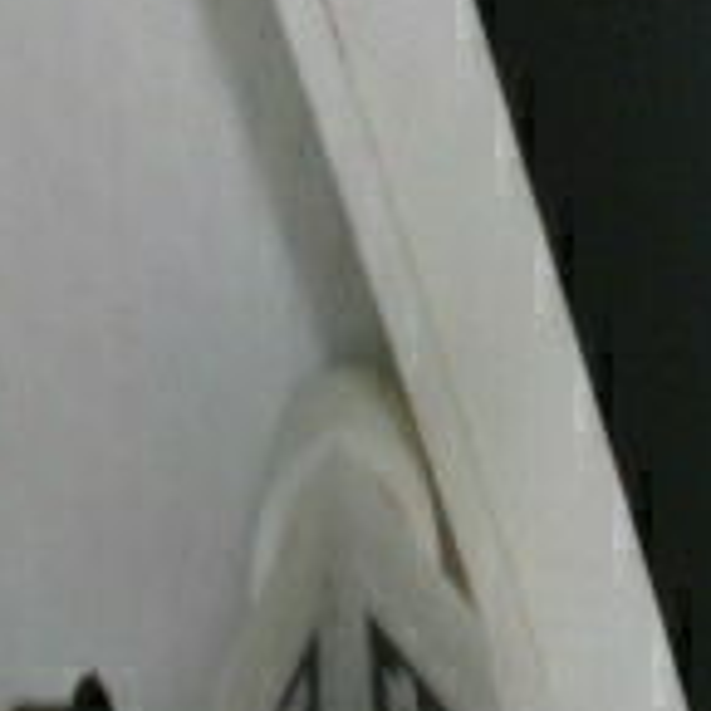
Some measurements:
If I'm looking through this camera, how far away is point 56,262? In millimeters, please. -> The depth is 154 mm.
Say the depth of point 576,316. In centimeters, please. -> Around 15.4 cm.
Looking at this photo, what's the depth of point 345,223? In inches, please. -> About 6.0 in.
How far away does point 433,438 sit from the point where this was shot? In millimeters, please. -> Maybe 129 mm.
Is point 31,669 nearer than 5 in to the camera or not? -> no
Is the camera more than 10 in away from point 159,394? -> no
